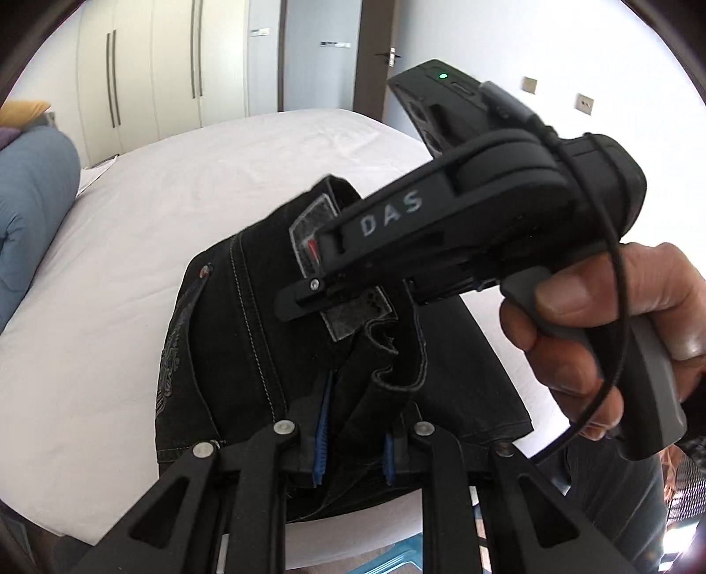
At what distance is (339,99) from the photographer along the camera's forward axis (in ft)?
9.118

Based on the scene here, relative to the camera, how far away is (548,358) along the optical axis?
0.071m

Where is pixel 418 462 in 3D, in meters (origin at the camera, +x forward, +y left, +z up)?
(0.070, -0.020, -0.046)

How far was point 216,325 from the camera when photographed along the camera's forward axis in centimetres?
15.2

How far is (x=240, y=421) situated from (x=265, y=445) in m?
0.073

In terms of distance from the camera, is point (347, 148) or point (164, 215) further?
point (347, 148)

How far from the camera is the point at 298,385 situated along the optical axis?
129 millimetres

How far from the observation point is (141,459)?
172 mm

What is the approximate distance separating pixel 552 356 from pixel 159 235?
51.9 centimetres

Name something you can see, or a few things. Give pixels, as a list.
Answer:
- black pants [247, 345]
- blue rolled duvet [31, 212]
- grey label [308, 247]
- white bed sheet [132, 247]

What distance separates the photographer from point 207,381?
0.138 m

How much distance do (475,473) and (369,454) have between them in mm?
40

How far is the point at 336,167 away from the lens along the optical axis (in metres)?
0.549

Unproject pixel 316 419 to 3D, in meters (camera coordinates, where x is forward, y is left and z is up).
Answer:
(0.084, 0.012, -0.037)

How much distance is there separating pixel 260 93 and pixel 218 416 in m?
3.059

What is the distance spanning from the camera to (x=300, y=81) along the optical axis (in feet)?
7.911

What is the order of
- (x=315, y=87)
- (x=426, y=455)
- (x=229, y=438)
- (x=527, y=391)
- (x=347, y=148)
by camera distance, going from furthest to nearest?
(x=315, y=87), (x=347, y=148), (x=527, y=391), (x=229, y=438), (x=426, y=455)

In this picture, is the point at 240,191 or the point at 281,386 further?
the point at 240,191
